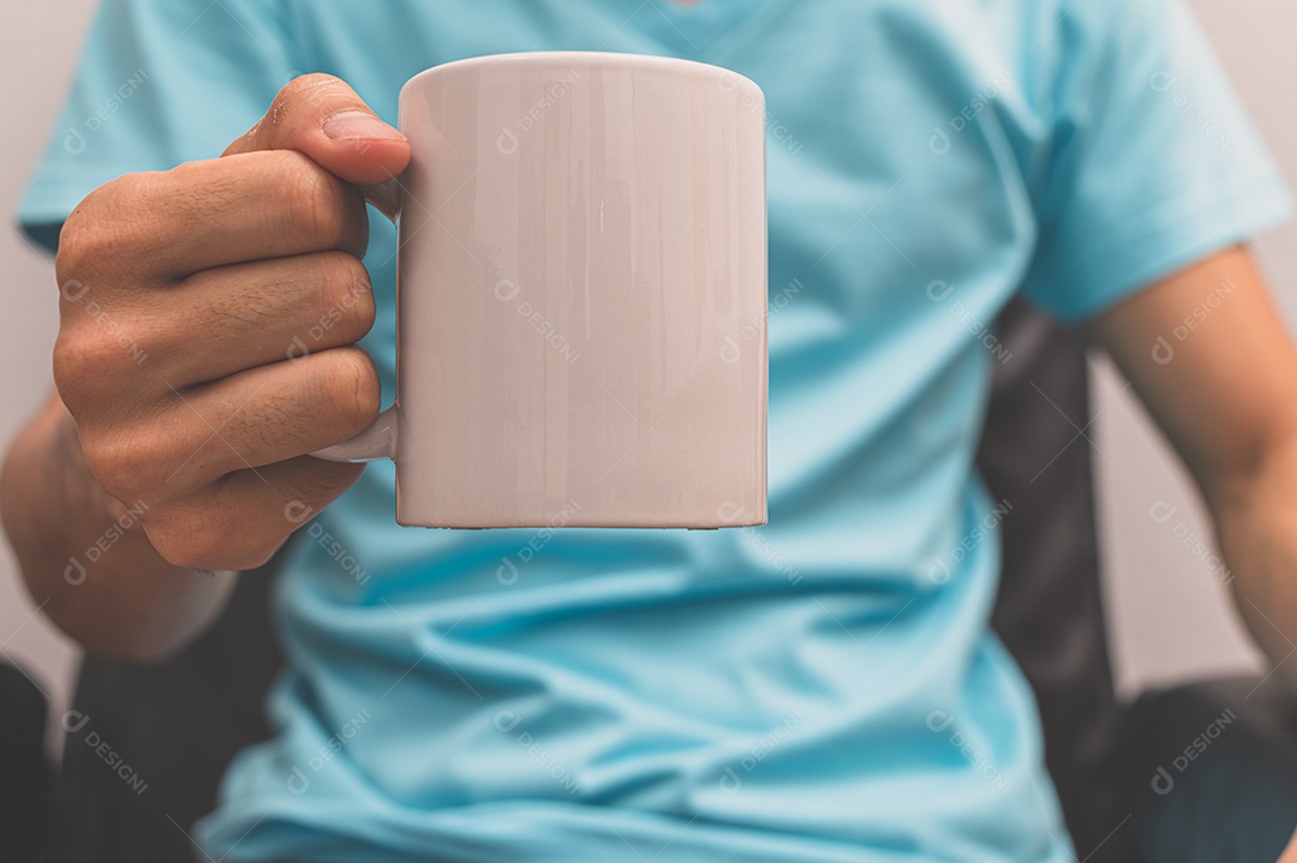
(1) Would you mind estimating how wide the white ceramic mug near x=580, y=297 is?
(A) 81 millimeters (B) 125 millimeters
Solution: A
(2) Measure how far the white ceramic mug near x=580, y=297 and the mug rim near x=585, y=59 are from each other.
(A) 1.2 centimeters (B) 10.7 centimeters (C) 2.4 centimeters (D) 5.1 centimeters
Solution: D
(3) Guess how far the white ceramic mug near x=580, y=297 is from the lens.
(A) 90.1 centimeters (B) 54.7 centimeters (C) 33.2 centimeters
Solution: C
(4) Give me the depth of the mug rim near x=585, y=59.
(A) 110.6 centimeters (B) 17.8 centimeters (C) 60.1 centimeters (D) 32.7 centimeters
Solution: D
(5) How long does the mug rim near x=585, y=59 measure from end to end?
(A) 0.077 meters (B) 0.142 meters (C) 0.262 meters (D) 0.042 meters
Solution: A
